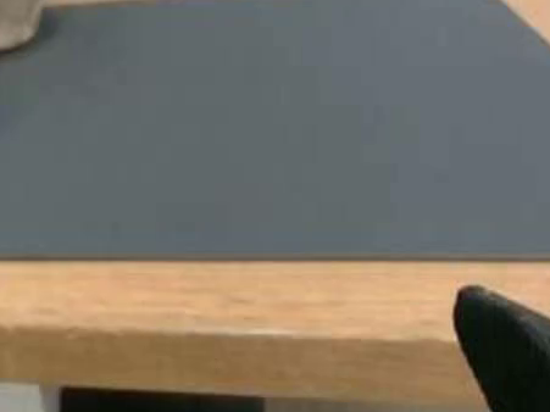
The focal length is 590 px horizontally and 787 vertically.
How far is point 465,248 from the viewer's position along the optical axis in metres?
0.229

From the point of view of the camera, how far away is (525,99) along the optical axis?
0.337 meters

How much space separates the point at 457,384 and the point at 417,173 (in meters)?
0.096

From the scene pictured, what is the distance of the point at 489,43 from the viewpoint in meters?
0.414

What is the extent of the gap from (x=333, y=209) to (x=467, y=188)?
5.6cm

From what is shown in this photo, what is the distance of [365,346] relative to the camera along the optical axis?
19.3cm

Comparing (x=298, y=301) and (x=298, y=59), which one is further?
(x=298, y=59)

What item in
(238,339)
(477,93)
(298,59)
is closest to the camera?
(238,339)

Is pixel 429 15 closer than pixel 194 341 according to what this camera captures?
No

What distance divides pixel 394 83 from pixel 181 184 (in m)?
0.149

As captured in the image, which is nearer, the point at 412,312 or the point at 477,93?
the point at 412,312

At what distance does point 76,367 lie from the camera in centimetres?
20.2

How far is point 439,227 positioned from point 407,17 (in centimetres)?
26.1

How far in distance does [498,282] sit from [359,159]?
92 mm

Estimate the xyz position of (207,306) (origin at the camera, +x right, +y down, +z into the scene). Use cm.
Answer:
(-2.4, 2.7, 20.6)

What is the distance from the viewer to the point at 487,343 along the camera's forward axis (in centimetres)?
11.8

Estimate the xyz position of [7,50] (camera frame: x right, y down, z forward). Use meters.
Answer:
(-0.223, -0.099, 0.468)

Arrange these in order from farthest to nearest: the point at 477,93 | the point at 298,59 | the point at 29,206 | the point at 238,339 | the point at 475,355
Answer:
the point at 298,59 → the point at 477,93 → the point at 29,206 → the point at 238,339 → the point at 475,355

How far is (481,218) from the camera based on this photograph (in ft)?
0.803

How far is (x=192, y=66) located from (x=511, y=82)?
0.196 metres

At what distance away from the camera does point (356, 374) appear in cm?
19.7

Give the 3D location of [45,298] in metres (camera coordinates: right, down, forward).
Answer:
(-0.087, 0.026, 0.211)

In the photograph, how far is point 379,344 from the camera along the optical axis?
0.193m
